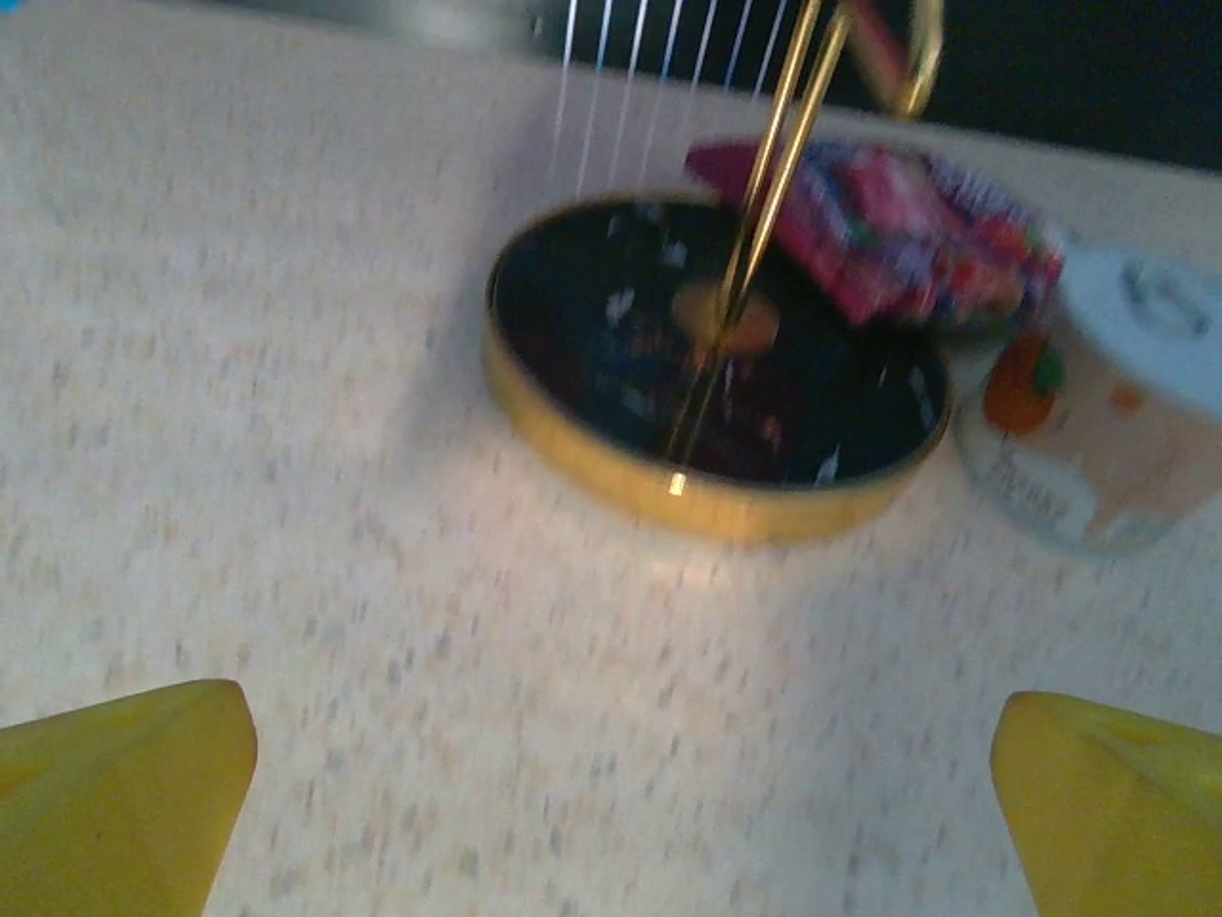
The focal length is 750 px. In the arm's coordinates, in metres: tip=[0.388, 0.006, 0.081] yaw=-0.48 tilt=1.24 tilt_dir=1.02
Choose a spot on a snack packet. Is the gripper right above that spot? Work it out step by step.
Snack packet: pixel (898, 230)
Going straight down, the gripper lands at: (554, 884)
Error right in the image ≈ 0.110 m
Error up in the image ≈ 0.212 m
Image right, in the arm's axes = (cos(yaw), sin(yaw)) = (cos(-0.48), sin(-0.48)) = (0.887, -0.462)
Image up, in the arm's axes = (-sin(yaw), cos(yaw)) = (0.462, 0.887)
Move = error right × image right + error up × image up = 0.110 × (0.887, -0.462) + 0.212 × (0.462, 0.887) = (0.196, 0.137) m
Target = tip + move = (0.388, 0.006) + (0.196, 0.137) = (0.584, 0.143) m
Length of the move = √(0.196² + 0.137²) = 0.239 m
Lined up (within 0.02 m)? 0.239 ≥ 0.02, so no
